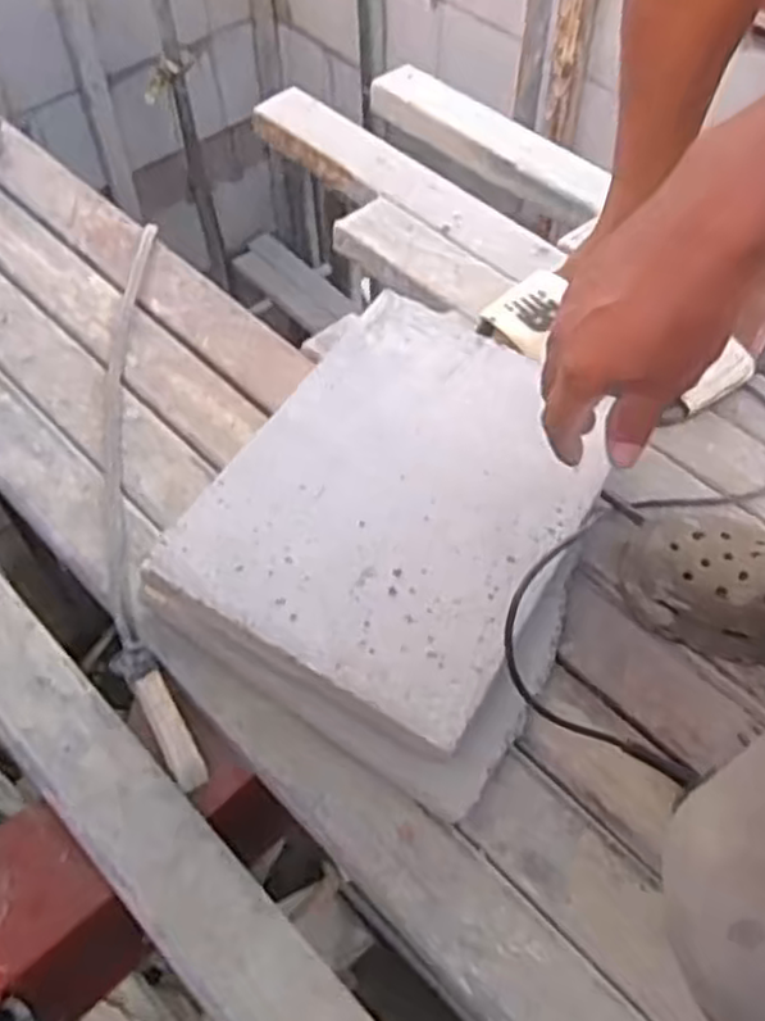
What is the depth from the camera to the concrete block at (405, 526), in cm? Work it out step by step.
Edge pixels: (465, 322), (270, 658)
Real size across the view ≈ 31.1 cm
Size in pixels = √((465 - 270)² + (658 - 322)²) = 388 px
Focal length ≈ 900 px
Depth = focal length · real size / size in pixels = 900 · 31.1 / 388 = 72.1 cm
